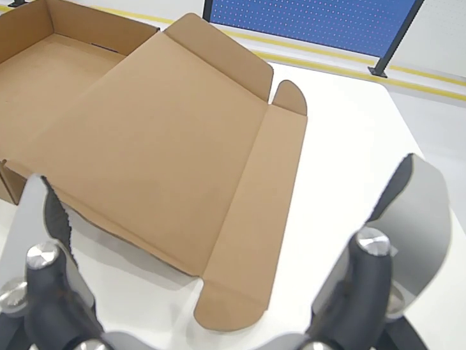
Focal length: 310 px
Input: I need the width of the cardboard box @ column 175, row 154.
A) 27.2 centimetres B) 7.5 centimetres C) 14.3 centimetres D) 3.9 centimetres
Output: A) 27.2 centimetres
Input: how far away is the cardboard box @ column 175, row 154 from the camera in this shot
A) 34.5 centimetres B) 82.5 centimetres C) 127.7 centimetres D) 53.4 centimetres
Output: A) 34.5 centimetres
